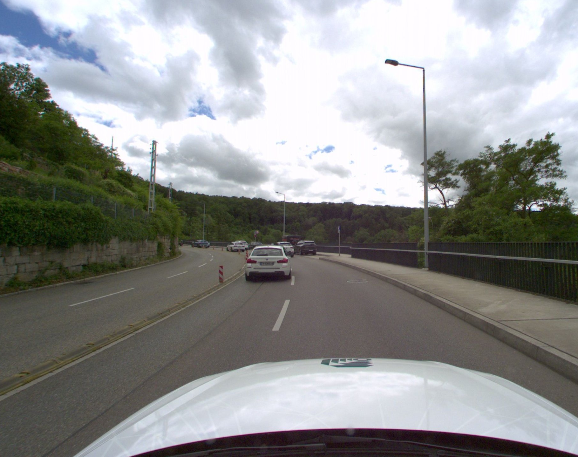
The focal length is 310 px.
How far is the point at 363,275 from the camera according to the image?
13.9 metres

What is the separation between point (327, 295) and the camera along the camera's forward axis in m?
8.78

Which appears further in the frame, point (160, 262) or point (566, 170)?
point (160, 262)

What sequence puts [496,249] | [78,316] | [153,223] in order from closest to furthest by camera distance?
[78,316] < [496,249] < [153,223]

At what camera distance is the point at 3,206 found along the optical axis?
11.4m

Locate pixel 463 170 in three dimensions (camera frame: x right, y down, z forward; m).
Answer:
(14.70, -4.83, 23.93)

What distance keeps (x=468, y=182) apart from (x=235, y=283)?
20.0 metres

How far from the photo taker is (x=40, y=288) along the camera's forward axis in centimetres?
1252

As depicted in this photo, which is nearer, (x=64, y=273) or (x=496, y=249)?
(x=496, y=249)

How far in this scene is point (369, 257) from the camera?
906 inches

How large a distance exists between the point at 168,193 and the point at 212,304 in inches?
1614

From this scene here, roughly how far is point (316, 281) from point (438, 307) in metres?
6.00

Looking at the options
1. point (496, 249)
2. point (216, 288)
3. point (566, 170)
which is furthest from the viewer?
point (566, 170)

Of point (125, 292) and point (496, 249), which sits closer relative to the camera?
point (496, 249)

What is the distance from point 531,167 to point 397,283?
37.0ft

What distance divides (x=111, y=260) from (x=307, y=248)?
21.6 meters

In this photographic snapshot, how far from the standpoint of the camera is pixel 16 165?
56.5ft

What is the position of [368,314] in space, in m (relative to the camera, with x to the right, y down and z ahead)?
(1.71, 1.81, 6.30)

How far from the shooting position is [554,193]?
1392 centimetres

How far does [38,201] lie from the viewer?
12859mm

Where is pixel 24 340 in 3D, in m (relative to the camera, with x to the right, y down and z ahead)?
(-4.40, 1.91, 6.08)

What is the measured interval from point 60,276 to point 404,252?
15.7m

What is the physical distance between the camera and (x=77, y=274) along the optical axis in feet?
49.3
